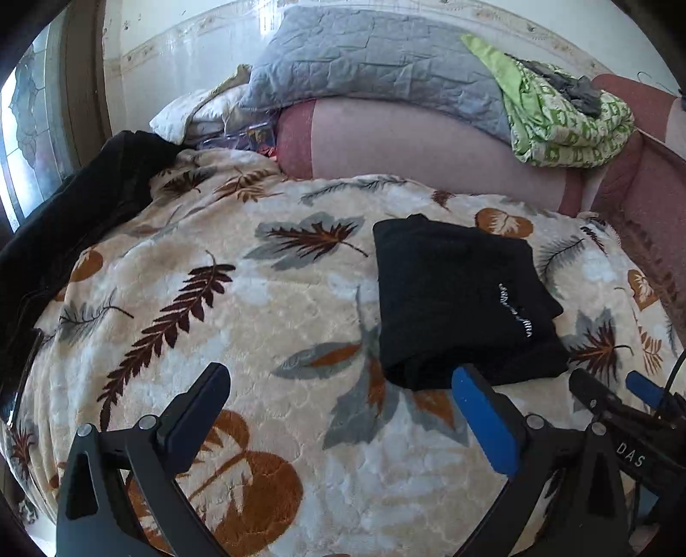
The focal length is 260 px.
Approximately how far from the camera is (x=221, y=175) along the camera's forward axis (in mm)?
474

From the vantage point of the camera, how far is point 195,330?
0.719 ft

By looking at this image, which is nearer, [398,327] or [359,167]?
[398,327]

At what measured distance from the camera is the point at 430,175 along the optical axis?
1.644ft

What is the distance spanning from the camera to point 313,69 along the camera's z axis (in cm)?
40.0

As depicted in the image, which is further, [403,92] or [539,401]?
[403,92]

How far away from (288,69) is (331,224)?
1.257ft

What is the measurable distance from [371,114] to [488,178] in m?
0.29

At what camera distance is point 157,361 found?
0.19 metres

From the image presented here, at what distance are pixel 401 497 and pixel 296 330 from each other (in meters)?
0.16

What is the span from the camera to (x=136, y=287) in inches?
9.18

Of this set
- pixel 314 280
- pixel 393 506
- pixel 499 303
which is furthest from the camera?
pixel 314 280

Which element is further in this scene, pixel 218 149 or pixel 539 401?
pixel 218 149

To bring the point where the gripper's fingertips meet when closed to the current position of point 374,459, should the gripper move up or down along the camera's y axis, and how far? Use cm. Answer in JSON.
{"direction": "down", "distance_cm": 7.9}

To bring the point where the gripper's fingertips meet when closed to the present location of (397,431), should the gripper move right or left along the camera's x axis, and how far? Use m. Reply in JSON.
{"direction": "right", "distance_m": 0.039}

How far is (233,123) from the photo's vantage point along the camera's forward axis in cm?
48.7

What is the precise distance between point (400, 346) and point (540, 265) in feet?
0.95

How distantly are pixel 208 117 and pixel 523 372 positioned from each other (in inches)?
28.51

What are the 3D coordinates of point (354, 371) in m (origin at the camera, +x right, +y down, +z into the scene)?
(0.010, 0.066, 0.199)

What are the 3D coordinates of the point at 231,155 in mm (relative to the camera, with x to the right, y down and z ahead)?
(-249, -298, 503)

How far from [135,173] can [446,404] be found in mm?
693

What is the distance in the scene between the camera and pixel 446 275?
8.36 inches

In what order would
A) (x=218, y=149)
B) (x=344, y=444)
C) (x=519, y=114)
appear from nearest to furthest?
(x=344, y=444)
(x=519, y=114)
(x=218, y=149)

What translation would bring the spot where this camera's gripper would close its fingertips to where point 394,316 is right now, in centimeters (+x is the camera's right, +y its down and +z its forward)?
(3.8, -1.4, 5.7)

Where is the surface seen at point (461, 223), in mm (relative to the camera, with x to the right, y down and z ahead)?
(184, -97, 366)

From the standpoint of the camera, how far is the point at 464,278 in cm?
21.5

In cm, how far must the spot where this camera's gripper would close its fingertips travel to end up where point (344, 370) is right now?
7.5
